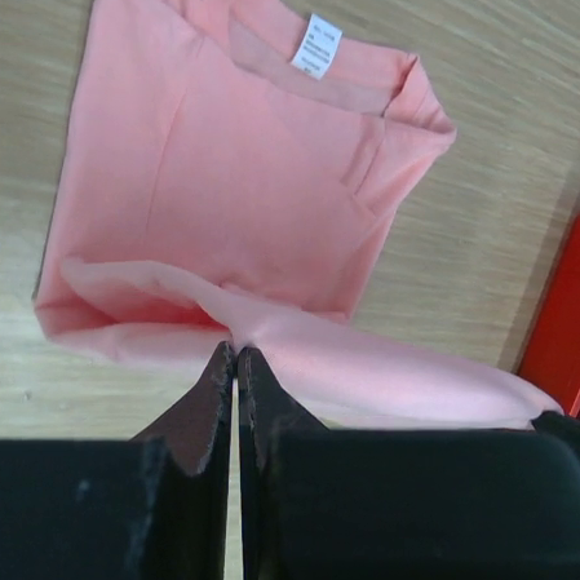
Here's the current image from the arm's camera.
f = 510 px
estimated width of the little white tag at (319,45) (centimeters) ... 2.3
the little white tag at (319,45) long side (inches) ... 1.4
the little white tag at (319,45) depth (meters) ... 0.341
